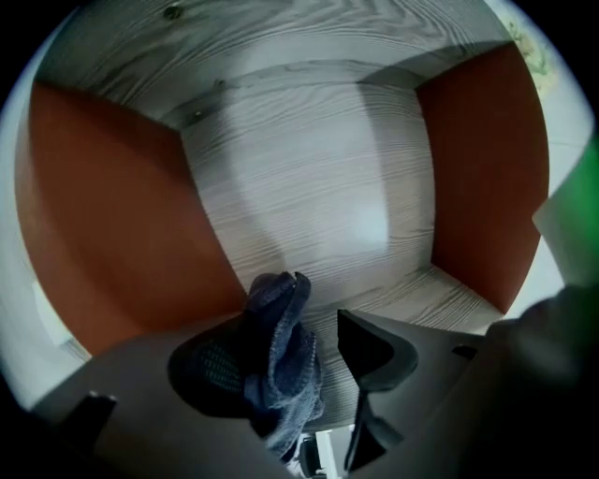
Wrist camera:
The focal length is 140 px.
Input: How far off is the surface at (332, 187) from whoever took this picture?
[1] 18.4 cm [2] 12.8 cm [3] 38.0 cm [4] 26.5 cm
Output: [2]
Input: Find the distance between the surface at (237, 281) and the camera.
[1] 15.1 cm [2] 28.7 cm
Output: [1]
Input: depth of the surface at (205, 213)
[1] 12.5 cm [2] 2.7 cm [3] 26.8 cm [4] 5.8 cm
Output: [1]
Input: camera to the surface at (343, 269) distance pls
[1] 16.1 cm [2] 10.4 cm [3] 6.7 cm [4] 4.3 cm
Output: [1]
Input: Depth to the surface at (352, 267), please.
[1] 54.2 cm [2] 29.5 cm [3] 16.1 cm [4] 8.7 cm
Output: [3]
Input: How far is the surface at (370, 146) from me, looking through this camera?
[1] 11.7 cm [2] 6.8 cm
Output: [1]
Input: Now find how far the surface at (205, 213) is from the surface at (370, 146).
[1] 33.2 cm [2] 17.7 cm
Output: [2]
